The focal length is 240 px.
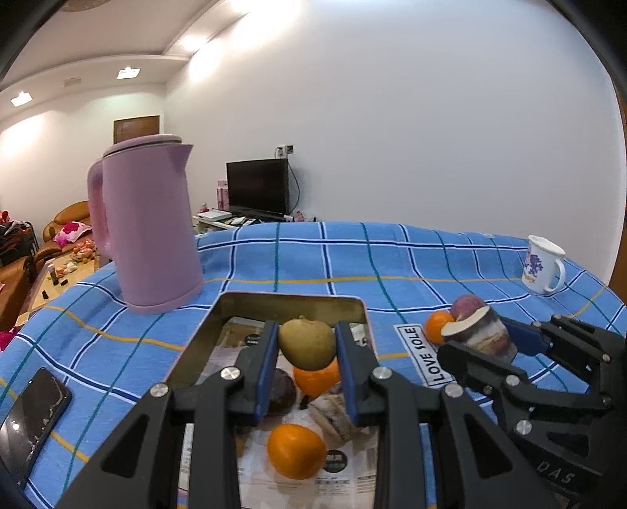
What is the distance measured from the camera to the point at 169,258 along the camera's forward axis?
0.895ft

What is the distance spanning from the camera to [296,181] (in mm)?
1804

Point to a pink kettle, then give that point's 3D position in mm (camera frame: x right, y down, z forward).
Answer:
(144, 227), at (-197, -49, 240)

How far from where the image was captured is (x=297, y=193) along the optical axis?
1833 millimetres

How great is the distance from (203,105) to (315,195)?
2.028 metres

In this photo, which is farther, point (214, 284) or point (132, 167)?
point (214, 284)

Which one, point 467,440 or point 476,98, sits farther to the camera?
point 476,98

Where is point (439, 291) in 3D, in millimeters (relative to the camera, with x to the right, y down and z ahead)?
(201, 36, 325)

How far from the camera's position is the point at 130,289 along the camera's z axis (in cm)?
26.2

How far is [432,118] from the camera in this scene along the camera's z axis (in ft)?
3.459

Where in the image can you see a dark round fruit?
(281, 390)

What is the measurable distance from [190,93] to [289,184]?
229.8 cm

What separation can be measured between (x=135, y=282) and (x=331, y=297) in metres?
0.252

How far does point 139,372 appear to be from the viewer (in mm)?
177

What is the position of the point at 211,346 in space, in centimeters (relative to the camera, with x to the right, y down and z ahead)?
(-9.6, 7.8, 21.7)

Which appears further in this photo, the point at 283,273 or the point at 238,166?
the point at 238,166

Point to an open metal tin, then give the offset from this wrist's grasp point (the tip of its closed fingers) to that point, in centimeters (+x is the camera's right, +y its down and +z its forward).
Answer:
[290, 299], offset (-1.7, -0.2, 11.5)

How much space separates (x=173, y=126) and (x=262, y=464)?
4146 millimetres

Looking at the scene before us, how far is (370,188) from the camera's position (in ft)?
4.805

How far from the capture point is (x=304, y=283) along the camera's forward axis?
14.04 inches

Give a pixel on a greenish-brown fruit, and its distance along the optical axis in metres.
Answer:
(307, 343), 0.103 metres

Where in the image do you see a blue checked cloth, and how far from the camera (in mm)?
(391,254), 398 mm
